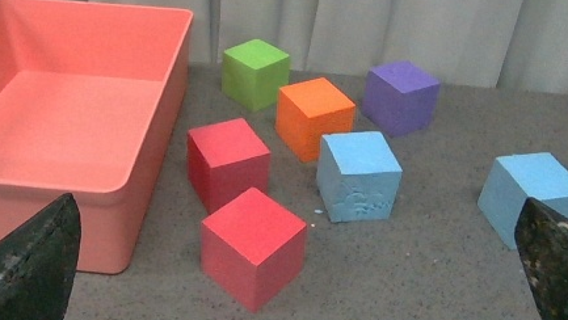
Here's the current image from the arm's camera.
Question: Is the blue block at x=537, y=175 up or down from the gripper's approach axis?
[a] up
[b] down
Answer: [b]

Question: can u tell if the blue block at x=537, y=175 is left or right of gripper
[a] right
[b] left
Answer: [a]

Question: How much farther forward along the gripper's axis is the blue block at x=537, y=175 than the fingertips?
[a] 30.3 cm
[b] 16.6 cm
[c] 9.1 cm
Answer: [a]

